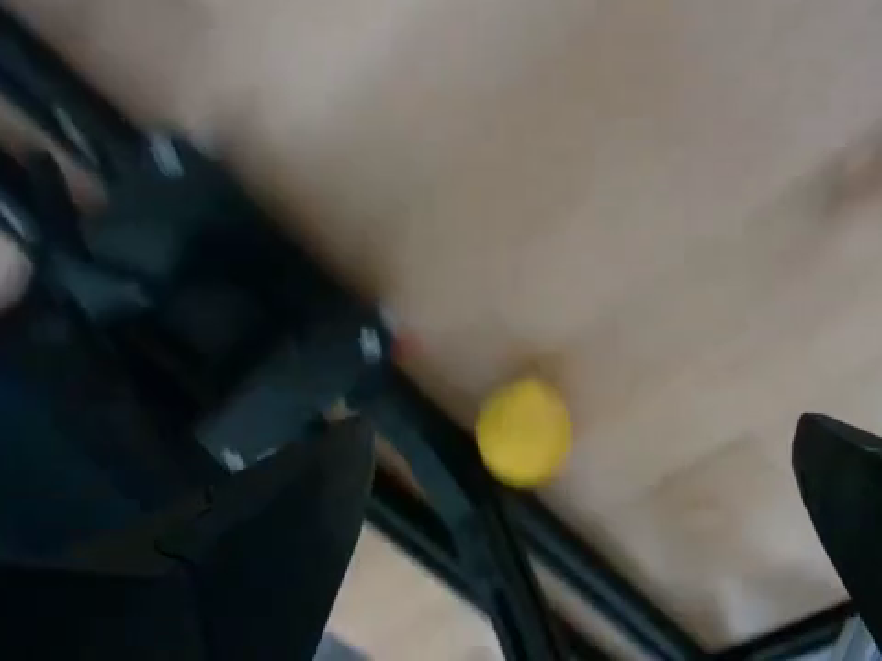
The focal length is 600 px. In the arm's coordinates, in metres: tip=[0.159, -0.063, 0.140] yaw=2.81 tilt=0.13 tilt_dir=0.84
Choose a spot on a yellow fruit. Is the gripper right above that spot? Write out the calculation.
Yellow fruit: pixel (526, 425)
Going straight down, the gripper lands at: (556, 212)
Offset right in the picture: about -0.011 m
Offset up in the picture: about -0.090 m
Picture right, in the arm's axes = (cos(yaw), sin(yaw)) = (cos(2.81), sin(2.81)) = (-0.946, 0.326)
Picture up, in the arm's axes = (-sin(yaw), cos(yaw)) = (-0.326, -0.946)
Move = offset right * picture right + offset up * picture up = -0.011 * (-0.946, 0.326) + (-0.090) * (-0.326, -0.946) = (0.040, 0.082) m
Goal = tip + move = (0.159, -0.063) + (0.040, 0.082) = (0.199, 0.019) m
Length of the move = sqrt(0.040^2 + 0.082^2) = 0.091 m
Lined up (within 0.02 m)? 0.091 >= 0.02, so no
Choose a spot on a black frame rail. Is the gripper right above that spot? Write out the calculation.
Black frame rail: pixel (476, 529)
Going straight down, the gripper lands at: (556, 212)
Offset right in the picture: about -0.034 m
Offset up in the picture: about -0.141 m
Picture right, in the arm's axes = (cos(yaw), sin(yaw)) = (cos(2.81), sin(2.81)) = (-0.946, 0.326)
Picture up, in the arm's axes = (-sin(yaw), cos(yaw)) = (-0.326, -0.946)
Move = offset right * picture right + offset up * picture up = -0.034 * (-0.946, 0.326) + (-0.141) * (-0.326, -0.946) = (0.078, 0.122) m
Goal = tip + move = (0.159, -0.063) + (0.078, 0.122) = (0.237, 0.059) m
Length of the move = sqrt(0.078^2 + 0.122^2) = 0.145 m
Lined up (within 0.02 m)? 0.145 >= 0.02, so no
